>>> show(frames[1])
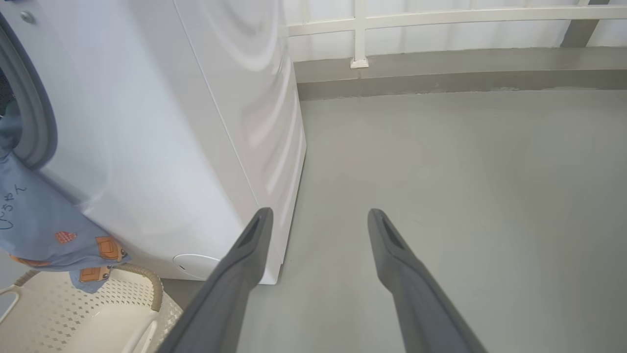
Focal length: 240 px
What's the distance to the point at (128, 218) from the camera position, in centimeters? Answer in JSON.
{"answer_cm": 33.1}
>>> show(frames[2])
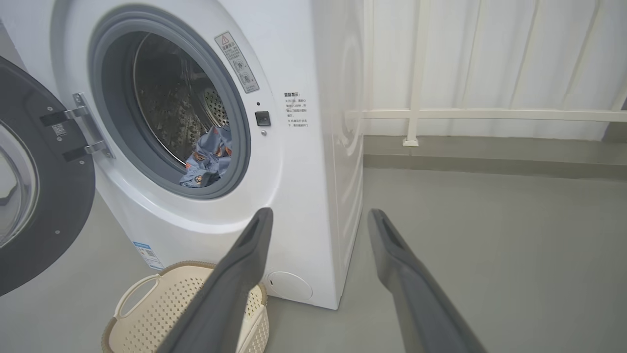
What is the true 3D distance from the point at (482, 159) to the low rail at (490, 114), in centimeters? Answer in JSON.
{"answer_cm": 21.8}
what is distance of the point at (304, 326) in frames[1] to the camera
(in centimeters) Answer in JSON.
{"answer_cm": 41.9}
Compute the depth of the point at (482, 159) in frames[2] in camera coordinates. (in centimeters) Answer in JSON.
{"answer_cm": 105.6}
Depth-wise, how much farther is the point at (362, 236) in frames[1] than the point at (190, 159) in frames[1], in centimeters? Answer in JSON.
{"answer_cm": 29.4}
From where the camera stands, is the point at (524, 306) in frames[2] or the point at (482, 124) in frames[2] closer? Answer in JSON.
{"answer": "point at (524, 306) in frames[2]"}
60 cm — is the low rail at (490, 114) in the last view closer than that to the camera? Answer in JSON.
{"answer": false}
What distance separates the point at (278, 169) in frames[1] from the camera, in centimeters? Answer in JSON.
{"answer_cm": 48.2}
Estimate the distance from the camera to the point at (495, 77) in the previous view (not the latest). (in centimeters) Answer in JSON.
{"answer_cm": 88.0}
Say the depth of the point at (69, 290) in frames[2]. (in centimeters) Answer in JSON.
{"answer_cm": 73.9}
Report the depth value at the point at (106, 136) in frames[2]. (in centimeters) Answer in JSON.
{"answer_cm": 51.6}
